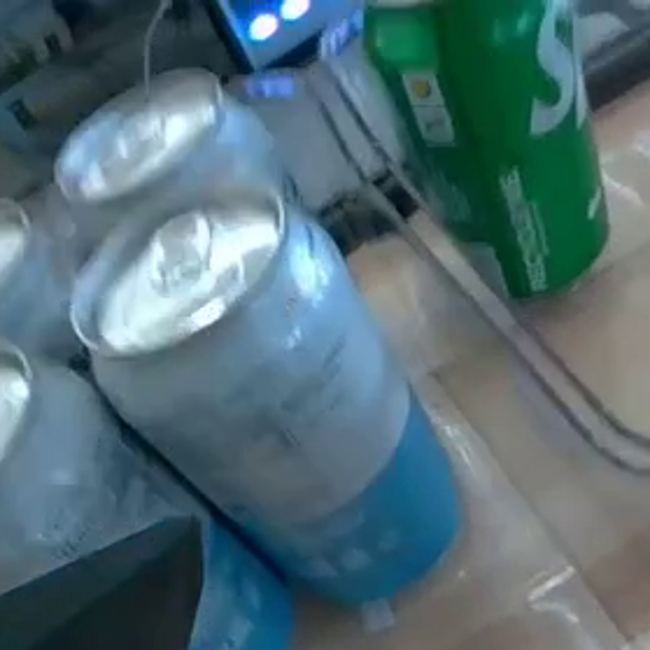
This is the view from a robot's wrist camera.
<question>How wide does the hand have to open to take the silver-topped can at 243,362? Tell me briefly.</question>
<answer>roughly 0.061 m</answer>
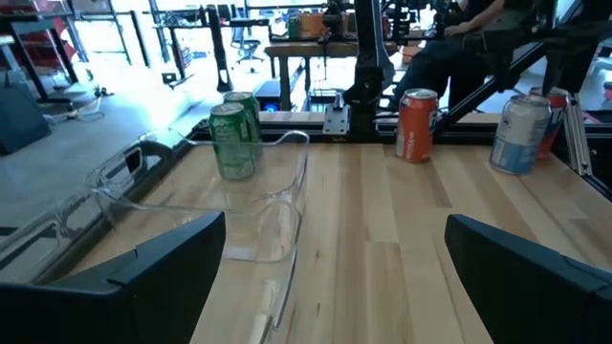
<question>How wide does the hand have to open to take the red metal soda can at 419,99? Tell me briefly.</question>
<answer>roughly 0.061 m</answer>
